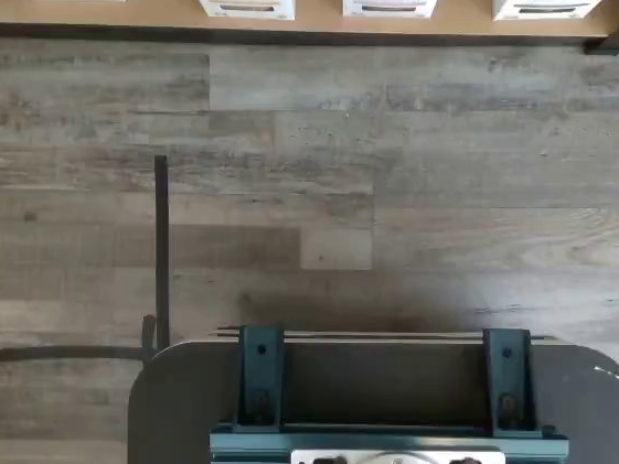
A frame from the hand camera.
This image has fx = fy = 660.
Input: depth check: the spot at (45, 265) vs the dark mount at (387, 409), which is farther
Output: The spot at (45, 265).
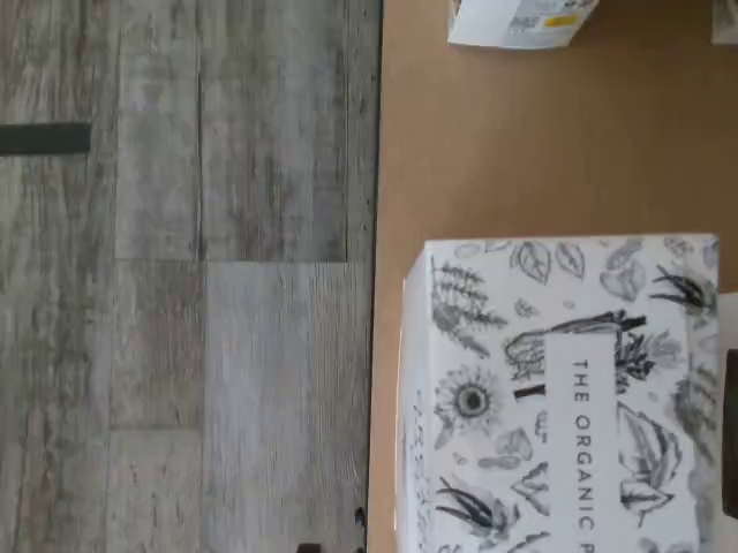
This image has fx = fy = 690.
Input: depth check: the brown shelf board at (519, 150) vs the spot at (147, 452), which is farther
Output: The spot at (147, 452).
